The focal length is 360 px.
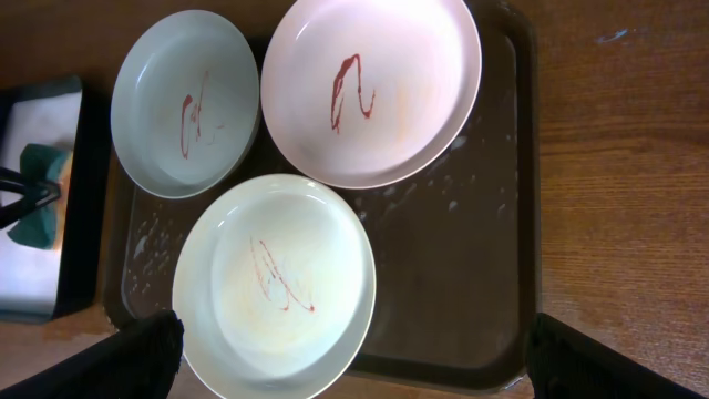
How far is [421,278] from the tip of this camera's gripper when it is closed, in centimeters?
19.7

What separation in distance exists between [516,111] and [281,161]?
0.206 m

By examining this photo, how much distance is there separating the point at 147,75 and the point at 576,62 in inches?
16.35

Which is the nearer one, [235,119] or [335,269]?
[335,269]

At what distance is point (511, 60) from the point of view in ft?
0.940

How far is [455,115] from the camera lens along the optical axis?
282 mm

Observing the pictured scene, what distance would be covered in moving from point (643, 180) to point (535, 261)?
91 millimetres

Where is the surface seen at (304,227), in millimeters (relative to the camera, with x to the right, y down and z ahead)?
(-41, 26, 316)

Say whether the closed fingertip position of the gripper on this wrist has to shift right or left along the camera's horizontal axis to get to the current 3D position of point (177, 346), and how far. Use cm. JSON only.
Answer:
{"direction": "left", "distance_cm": 4.6}

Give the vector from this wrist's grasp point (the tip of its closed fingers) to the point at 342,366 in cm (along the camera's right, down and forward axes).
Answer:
(-0.6, 9.0, 17.2)

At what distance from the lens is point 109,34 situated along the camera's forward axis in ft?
1.510

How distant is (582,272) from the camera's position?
0.818 feet

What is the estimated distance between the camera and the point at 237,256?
33.1 centimetres

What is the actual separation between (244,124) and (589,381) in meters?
0.336

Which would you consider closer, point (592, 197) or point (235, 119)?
point (592, 197)

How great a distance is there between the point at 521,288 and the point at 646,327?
77 millimetres

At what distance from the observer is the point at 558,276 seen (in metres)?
0.253

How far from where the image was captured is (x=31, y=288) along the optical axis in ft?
1.319

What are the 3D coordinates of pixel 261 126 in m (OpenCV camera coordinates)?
(-0.087, -0.069, 0.350)

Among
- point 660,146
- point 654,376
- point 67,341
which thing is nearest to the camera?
point 654,376

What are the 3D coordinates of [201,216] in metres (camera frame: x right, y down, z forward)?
(-0.151, 0.019, 0.361)

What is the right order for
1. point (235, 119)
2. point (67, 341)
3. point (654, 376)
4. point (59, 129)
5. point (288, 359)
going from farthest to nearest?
point (59, 129)
point (67, 341)
point (235, 119)
point (288, 359)
point (654, 376)

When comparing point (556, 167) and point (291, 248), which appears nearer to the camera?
point (556, 167)

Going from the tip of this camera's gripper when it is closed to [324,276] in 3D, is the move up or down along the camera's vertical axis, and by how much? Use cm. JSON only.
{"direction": "down", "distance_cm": 3.1}

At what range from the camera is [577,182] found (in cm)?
26.0

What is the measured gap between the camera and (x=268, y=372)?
301mm

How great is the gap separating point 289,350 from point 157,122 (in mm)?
279
